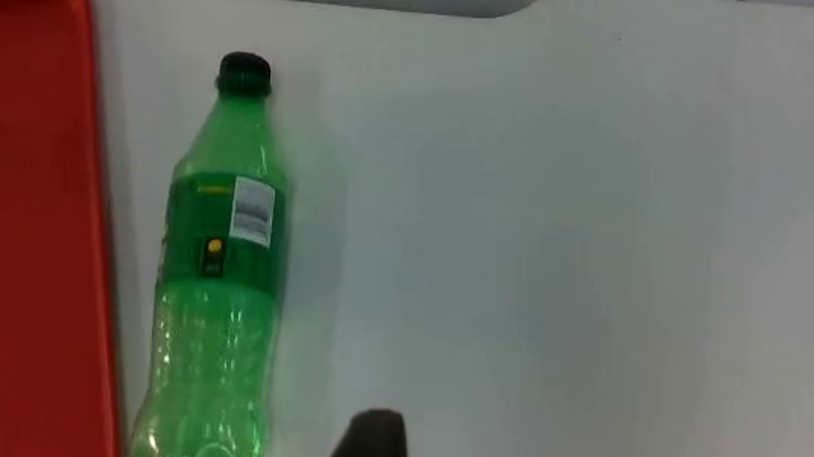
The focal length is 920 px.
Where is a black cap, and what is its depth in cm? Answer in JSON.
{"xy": [243, 72], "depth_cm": 51.4}
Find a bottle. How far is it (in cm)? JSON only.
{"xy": [199, 428], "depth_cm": 42.5}
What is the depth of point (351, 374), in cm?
48.2
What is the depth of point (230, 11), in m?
0.58
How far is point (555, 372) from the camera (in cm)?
47.7
